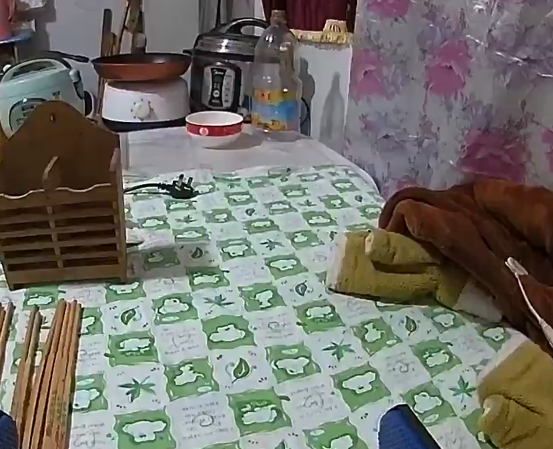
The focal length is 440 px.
Of pixel 454,325 and pixel 172,205, the one with the larger depth is pixel 172,205.
Between pixel 97,206 and pixel 129,205, the one that lies farther from the camera is pixel 129,205.
Between pixel 362,98 and pixel 28,148, the more distant from the lens is pixel 362,98.
The estimated depth of pixel 53,141 from the camera is 42.8 cm.
Measured point to point, pixel 362,98 and pixel 53,141 are 60.9 cm apart.
The real-world distance between pixel 129,205 and pixel 97,206 is approximately 20.5 cm.
